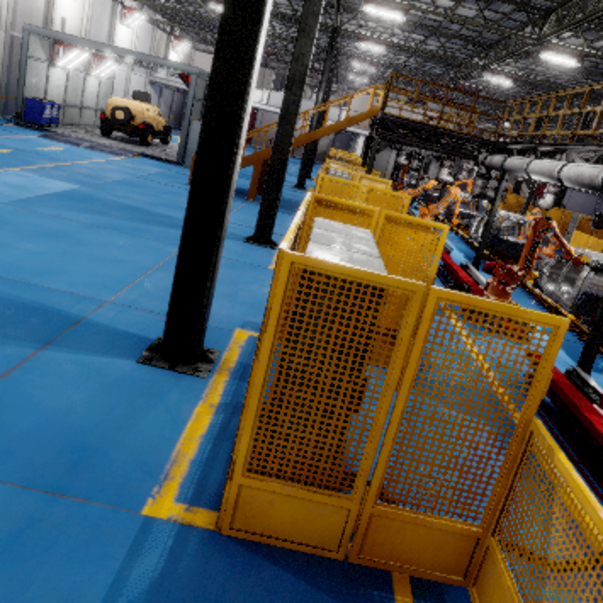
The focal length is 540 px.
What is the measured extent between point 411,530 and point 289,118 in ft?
35.4

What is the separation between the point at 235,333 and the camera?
26.2 ft

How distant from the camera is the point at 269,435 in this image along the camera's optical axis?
158 inches

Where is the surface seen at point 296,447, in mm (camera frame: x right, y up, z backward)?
(-30, -1054, -4021)

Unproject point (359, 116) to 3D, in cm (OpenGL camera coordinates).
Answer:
(215, 685, -1964)

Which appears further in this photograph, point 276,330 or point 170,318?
point 170,318

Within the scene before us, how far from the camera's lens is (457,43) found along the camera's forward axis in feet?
90.5

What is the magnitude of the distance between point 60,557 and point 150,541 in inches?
23.1

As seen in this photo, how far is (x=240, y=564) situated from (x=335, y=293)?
2.08 metres

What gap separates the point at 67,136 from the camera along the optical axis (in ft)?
82.0

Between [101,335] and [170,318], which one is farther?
[101,335]

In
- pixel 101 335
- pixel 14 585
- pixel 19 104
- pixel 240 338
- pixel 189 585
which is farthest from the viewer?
pixel 19 104

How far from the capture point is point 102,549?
3.87m

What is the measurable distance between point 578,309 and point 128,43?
1501 inches

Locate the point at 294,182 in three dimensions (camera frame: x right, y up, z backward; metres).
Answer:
(-0.35, 6.95, -31.23)

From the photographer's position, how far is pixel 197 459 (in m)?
5.03

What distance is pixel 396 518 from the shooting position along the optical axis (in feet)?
13.5

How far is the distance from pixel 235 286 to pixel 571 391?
5.85 m

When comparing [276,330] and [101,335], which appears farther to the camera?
[101,335]

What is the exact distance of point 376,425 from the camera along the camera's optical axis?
3903 millimetres

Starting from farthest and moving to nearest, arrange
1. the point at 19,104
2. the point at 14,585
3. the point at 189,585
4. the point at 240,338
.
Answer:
the point at 19,104
the point at 240,338
the point at 189,585
the point at 14,585

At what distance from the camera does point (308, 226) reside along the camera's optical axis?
7539 mm

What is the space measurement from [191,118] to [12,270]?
18.7 meters
